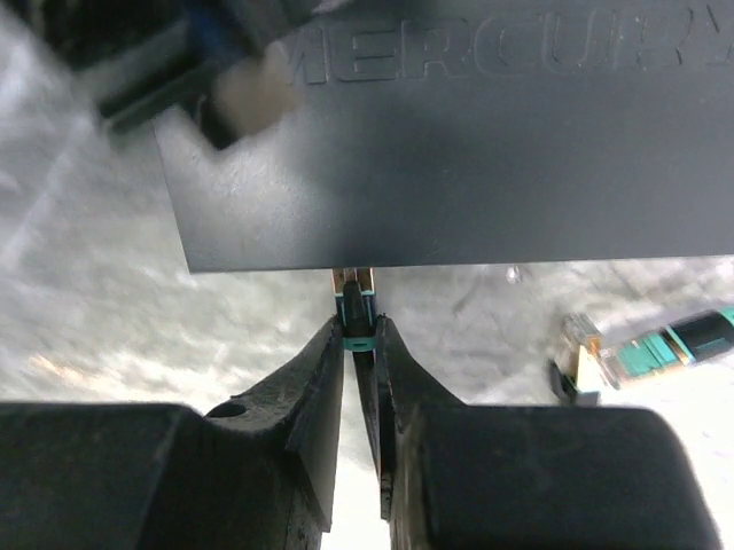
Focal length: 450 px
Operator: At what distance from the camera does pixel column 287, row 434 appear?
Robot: ~6.3 cm
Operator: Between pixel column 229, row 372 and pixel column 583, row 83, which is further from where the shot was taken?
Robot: pixel column 229, row 372
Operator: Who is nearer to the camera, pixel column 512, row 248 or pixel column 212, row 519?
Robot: pixel column 212, row 519
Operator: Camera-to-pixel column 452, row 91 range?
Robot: ~9.4 cm
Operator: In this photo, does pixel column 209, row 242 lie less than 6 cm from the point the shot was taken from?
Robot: no
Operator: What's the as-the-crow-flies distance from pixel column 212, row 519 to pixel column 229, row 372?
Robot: ~12.7 cm
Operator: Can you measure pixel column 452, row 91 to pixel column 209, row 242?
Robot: ~6.7 cm
